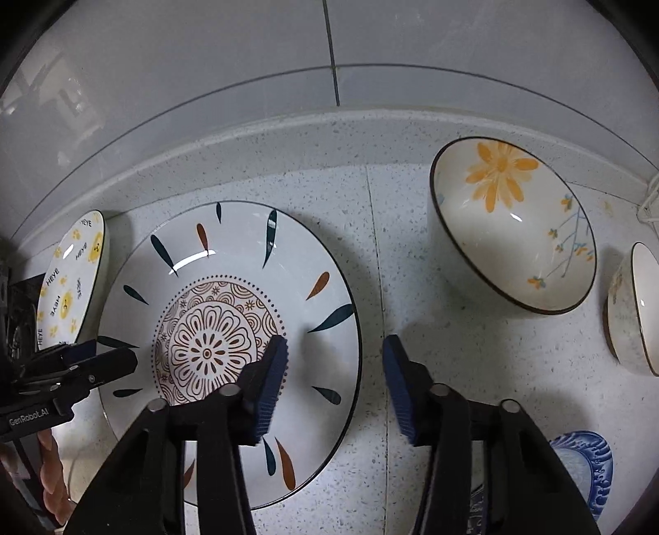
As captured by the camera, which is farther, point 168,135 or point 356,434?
point 168,135

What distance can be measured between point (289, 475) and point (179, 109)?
0.866ft

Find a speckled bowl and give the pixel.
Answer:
(634, 313)

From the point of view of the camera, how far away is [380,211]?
7.18 inches

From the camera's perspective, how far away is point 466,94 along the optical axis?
13.7 centimetres

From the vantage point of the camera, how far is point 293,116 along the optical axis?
6.61 inches

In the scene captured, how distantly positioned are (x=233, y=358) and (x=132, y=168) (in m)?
0.222

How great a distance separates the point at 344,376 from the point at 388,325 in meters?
0.044

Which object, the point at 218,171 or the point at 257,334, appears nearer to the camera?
the point at 257,334

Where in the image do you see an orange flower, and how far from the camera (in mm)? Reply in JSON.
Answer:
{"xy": [502, 164], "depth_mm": 142}

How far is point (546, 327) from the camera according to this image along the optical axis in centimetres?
13.1

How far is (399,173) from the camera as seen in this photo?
0.638 feet

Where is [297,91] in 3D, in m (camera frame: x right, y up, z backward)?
(-0.024, 0.135, -0.147)

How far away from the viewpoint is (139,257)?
16.5 cm

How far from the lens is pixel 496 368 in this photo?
0.129 meters

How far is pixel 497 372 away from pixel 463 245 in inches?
3.59

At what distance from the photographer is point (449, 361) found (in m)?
0.137

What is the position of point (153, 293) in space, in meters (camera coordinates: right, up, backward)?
(-0.146, -0.013, -0.171)

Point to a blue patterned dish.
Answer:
[585, 465]

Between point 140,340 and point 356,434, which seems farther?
point 140,340
